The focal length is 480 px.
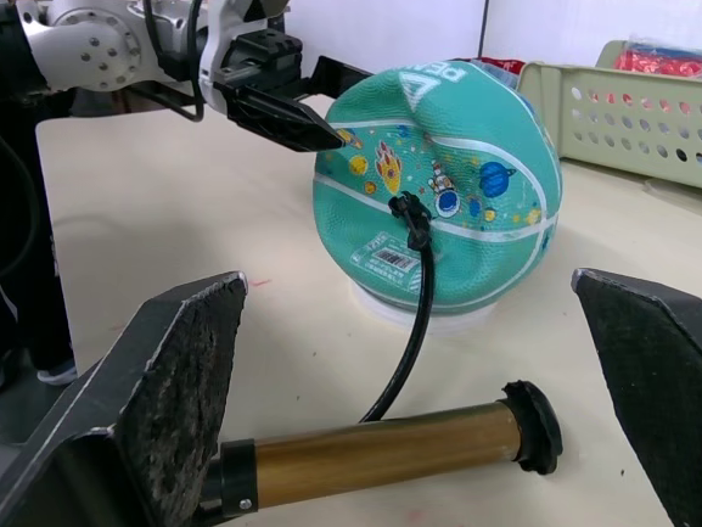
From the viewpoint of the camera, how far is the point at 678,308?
0.238ft

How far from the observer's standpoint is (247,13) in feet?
0.97

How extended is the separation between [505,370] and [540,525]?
0.10 metres

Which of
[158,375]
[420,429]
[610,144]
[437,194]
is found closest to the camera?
[158,375]

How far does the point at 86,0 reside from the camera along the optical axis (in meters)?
0.31

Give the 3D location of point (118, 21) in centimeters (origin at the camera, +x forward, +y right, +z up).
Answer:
(32.0, -15.7, 16.3)

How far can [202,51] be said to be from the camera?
314mm

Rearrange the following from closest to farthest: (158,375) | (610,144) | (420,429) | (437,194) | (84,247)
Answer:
(158,375)
(420,429)
(437,194)
(84,247)
(610,144)

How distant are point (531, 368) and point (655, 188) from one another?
31.9 centimetres

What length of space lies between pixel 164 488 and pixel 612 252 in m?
0.43

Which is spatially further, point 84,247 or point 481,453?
point 84,247

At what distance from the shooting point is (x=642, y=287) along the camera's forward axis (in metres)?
0.08

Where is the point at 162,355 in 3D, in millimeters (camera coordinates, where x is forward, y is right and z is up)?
(66, -26, -13)

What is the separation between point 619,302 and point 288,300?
28.9 centimetres

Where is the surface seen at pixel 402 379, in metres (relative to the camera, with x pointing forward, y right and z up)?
(0.255, 0.027, -0.062)

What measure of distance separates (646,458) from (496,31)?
1.08 meters

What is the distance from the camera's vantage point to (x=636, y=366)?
0.262 ft

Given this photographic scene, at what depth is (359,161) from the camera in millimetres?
328

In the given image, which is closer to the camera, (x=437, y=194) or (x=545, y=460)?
(x=545, y=460)

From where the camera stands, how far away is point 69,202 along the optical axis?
482 millimetres

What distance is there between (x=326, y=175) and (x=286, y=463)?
0.19m

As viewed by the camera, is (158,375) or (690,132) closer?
(158,375)

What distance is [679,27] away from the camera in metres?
0.69
